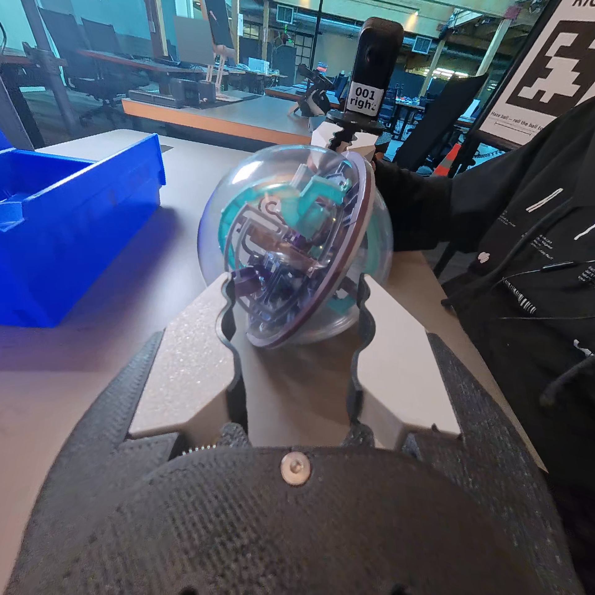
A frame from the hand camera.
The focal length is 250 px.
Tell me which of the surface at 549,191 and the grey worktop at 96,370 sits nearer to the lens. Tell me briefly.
Closer: the grey worktop at 96,370
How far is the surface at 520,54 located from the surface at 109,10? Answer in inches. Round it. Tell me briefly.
Roughly 228 in.
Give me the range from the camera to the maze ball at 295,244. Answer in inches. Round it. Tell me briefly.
It's 5 in away.
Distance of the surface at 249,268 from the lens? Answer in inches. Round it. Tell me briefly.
Estimated at 6 in.
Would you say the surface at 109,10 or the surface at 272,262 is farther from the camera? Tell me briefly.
That's the surface at 109,10.
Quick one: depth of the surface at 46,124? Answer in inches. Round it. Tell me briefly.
111 in.
